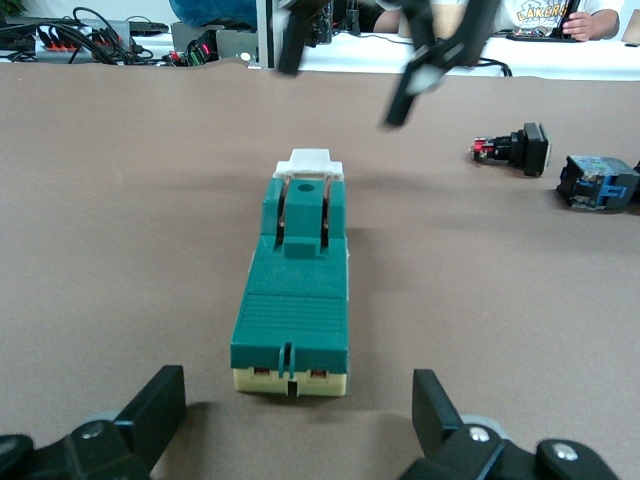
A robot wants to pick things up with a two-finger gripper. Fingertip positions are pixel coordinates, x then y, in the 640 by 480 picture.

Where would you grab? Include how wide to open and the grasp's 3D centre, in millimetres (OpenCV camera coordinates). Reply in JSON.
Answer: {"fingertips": [[238, 257], [364, 262]], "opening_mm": 65, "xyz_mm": [-11, 8, 199]}

